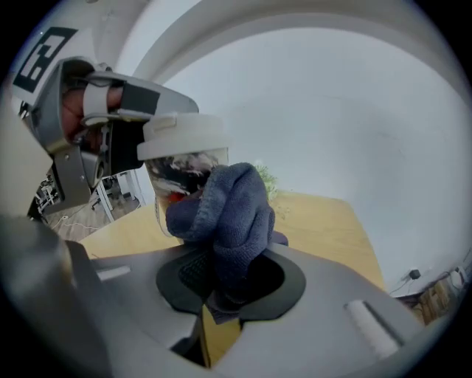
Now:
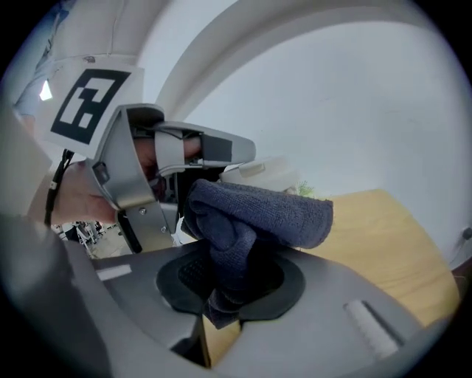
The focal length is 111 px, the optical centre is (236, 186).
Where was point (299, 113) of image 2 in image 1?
[287, 100]
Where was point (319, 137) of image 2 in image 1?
[299, 131]
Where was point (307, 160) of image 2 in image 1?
[279, 150]
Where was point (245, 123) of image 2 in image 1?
[230, 95]
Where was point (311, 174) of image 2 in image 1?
[280, 165]
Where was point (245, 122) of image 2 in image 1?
[229, 94]
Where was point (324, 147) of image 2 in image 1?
[301, 142]
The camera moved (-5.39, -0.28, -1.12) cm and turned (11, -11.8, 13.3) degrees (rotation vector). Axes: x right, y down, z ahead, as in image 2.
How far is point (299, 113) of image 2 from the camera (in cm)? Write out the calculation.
Match in image 1: (287, 100)
Lens distortion: too large to triangulate
Depth: about 30.1 cm
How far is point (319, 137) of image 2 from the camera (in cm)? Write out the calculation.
Match in image 1: (299, 131)
Lens distortion: too large to triangulate
Depth: about 29.2 cm
